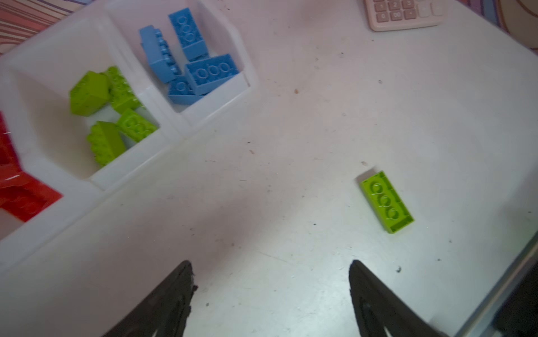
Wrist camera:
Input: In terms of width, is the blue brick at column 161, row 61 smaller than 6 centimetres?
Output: Yes.
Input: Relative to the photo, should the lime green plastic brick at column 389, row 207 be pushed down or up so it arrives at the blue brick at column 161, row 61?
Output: up
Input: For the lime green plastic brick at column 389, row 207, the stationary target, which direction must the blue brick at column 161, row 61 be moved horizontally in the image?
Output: right
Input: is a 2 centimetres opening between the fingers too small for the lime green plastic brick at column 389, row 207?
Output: Yes.
